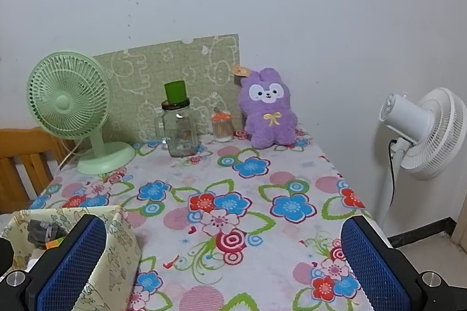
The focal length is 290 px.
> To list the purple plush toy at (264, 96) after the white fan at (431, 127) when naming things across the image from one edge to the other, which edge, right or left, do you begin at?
Right
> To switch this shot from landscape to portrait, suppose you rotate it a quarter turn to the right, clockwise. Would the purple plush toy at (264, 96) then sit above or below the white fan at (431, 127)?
Above
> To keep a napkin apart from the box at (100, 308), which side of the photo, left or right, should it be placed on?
Right
